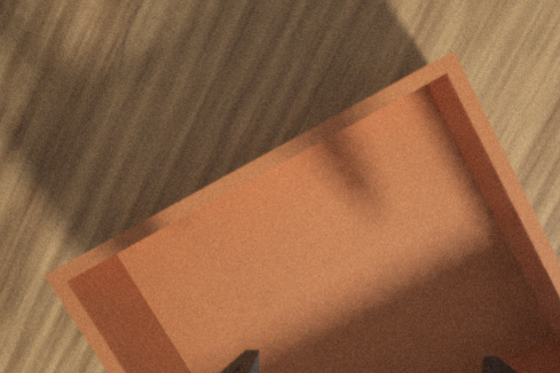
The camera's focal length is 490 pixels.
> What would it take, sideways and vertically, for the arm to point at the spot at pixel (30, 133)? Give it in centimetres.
I'd say 11 cm to the left and 7 cm up.
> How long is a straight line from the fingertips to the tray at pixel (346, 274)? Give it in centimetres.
My estimate: 4 cm.
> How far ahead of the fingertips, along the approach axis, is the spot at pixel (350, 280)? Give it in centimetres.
3 cm or so.
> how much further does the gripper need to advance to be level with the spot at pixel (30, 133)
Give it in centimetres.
3 cm.
